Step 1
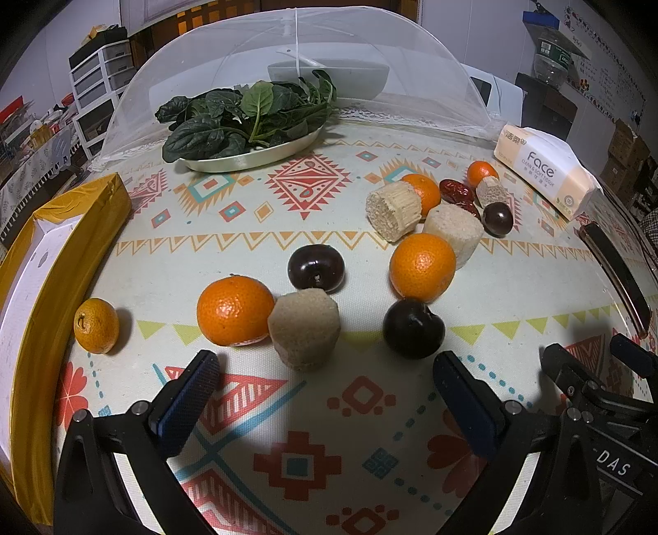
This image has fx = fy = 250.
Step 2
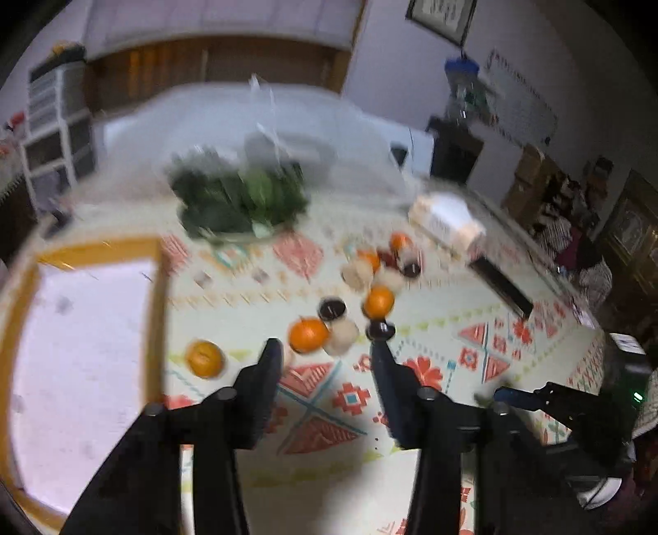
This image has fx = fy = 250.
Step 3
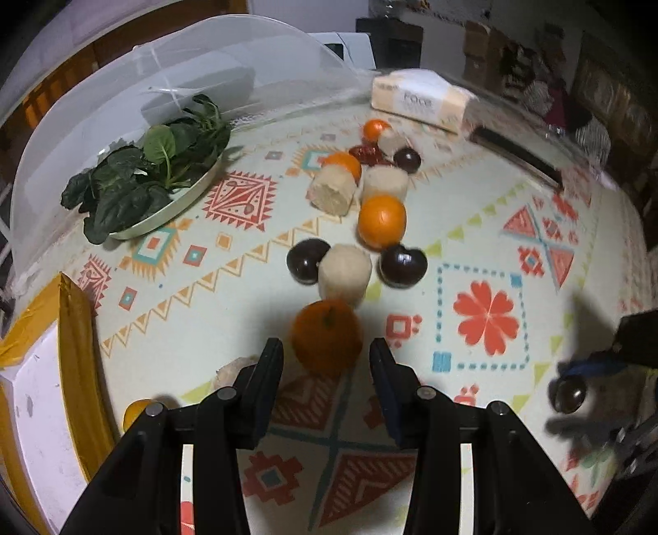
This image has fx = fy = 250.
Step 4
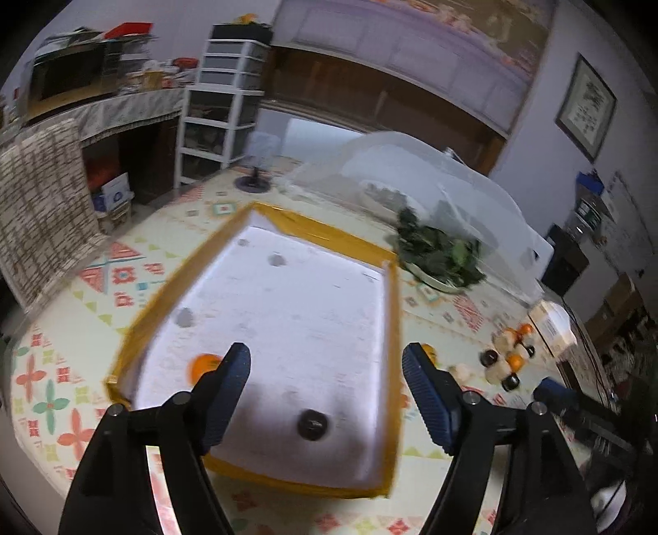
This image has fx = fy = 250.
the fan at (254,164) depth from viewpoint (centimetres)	42.8
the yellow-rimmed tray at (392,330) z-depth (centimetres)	27.1
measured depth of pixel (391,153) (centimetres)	51.9
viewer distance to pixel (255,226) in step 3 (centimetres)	18.9
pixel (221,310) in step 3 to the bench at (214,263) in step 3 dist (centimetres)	4.0
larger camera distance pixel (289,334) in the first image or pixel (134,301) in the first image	pixel (134,301) in the first image
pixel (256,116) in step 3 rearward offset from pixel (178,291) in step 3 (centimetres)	13.2
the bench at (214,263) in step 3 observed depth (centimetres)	17.1
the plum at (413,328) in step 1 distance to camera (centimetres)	10.0
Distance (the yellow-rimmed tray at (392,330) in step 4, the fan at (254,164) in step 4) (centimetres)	37.6
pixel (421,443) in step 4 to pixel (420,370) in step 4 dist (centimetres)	17.9
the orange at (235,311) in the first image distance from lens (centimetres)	9.3
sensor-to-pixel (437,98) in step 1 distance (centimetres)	25.9
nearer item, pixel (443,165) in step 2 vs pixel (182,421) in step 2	pixel (182,421) in step 2
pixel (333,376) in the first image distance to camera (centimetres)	11.0
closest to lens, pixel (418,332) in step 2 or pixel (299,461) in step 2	pixel (299,461) in step 2
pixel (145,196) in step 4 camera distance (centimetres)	130.2
